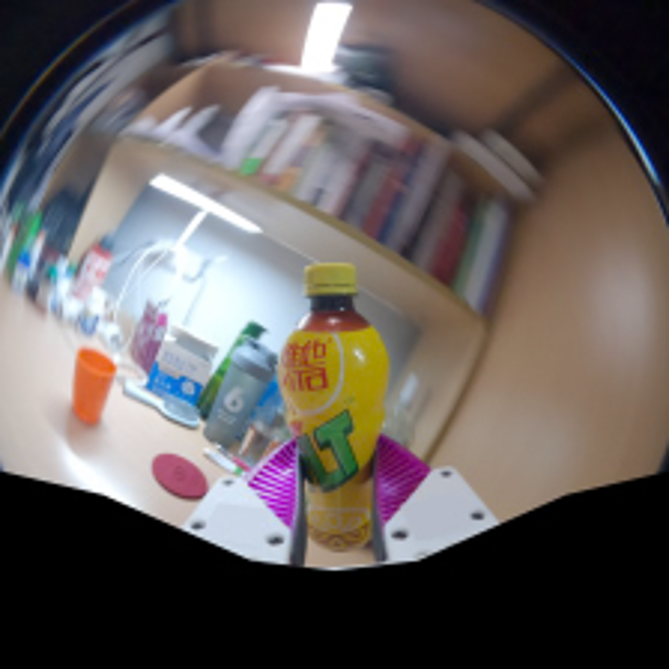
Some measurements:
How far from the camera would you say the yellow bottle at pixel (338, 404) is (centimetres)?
9.9cm, roughly.

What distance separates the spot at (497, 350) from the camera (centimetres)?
Close to 41.4cm.

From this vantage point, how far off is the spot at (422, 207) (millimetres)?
I'd estimate 437mm.

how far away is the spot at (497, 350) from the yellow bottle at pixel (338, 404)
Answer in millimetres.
Roughly 432mm.

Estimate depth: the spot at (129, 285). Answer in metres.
0.623m from the camera.

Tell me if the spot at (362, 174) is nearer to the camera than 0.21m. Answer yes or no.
No.

